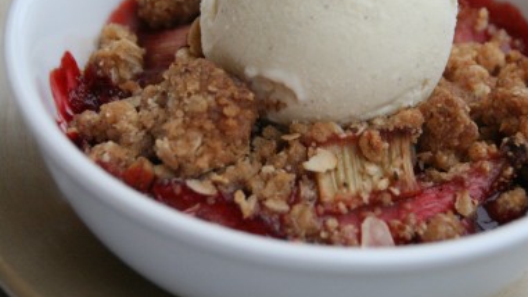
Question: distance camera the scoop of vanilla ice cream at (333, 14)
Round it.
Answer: roughly 26 centimetres

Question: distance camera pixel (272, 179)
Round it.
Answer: roughly 25 centimetres

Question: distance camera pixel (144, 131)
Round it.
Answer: roughly 26 centimetres

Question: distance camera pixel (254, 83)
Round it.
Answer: roughly 26 centimetres

